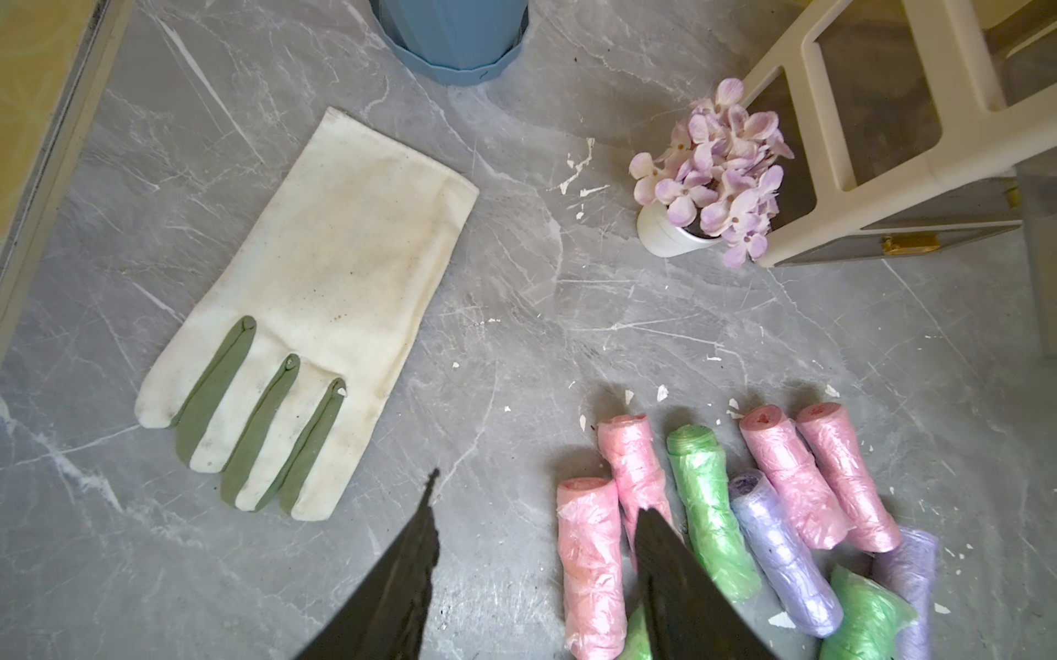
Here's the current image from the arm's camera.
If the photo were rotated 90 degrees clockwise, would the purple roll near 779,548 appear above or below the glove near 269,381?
below
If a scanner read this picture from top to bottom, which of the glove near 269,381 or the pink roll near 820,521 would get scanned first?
the glove
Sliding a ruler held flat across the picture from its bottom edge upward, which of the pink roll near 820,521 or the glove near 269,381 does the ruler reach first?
the pink roll
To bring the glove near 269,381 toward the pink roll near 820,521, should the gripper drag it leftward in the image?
no
